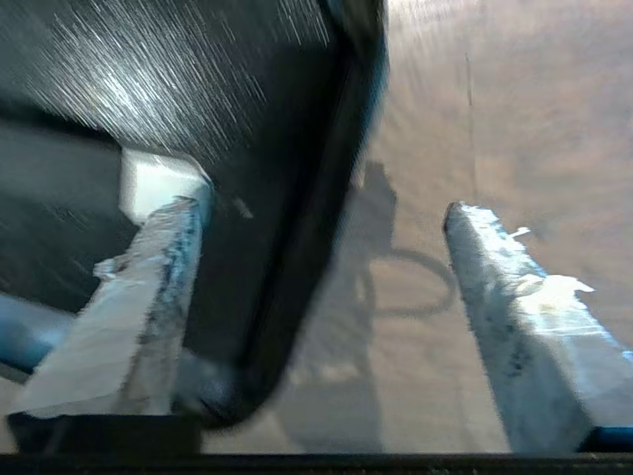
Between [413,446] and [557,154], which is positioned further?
[413,446]

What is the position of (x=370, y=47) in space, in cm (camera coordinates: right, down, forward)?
(2.7, -10.0, 22.3)

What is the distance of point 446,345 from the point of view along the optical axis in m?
0.319

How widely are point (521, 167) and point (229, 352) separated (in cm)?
23.6

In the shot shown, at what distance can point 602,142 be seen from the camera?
0.248 metres

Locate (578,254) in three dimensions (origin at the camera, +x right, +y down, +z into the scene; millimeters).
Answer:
(166, 11, 279)

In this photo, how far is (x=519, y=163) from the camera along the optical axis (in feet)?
0.837

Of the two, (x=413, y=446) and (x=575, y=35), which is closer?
(x=575, y=35)

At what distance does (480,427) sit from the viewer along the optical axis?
354 millimetres

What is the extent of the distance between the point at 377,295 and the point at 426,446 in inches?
6.49

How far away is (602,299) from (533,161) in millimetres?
115

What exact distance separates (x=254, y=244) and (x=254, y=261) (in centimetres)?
1.5

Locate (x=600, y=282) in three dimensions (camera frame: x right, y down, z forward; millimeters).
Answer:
(185, 29, 288)

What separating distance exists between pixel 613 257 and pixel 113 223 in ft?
1.082

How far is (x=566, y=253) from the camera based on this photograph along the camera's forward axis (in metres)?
0.279

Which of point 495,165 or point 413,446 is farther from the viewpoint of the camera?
point 413,446

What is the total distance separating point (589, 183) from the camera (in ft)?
0.848

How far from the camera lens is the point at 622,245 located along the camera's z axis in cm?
27.5

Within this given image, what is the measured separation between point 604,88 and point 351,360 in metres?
0.237

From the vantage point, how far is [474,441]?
362mm

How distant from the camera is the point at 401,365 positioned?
33.0cm
